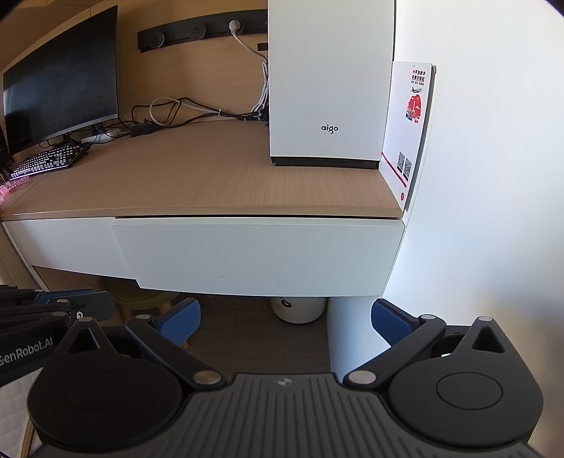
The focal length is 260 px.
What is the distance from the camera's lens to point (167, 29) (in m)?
0.585

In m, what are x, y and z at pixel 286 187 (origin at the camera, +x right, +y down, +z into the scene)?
(-0.002, -0.087, 0.425)

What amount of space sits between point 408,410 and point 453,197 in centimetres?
28.2

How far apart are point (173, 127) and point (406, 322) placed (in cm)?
90.1

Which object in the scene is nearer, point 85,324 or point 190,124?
point 85,324

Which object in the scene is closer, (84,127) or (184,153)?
(184,153)

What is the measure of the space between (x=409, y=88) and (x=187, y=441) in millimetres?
432

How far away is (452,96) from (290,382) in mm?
321

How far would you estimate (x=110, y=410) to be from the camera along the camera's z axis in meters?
0.039

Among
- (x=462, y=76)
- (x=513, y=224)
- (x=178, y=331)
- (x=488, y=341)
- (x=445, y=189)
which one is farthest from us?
(x=445, y=189)

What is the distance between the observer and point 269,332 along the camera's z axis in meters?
1.057

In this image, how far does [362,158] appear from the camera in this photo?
0.477 meters

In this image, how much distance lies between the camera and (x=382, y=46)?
0.345m

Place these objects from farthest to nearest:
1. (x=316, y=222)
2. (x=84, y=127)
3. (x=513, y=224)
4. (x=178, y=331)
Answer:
(x=84, y=127)
(x=316, y=222)
(x=513, y=224)
(x=178, y=331)

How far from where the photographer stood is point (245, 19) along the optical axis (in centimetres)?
59.0

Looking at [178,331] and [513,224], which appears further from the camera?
[513,224]

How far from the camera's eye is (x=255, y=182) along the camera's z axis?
0.441 m

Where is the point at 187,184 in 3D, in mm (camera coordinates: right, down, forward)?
(-175, -102, 440)

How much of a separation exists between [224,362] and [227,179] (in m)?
0.770

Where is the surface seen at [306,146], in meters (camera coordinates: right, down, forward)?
(0.033, -0.174, 0.467)

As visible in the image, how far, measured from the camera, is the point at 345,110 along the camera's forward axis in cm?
42.5

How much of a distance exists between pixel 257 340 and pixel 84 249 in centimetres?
75.5

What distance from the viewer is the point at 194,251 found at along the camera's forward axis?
0.446m
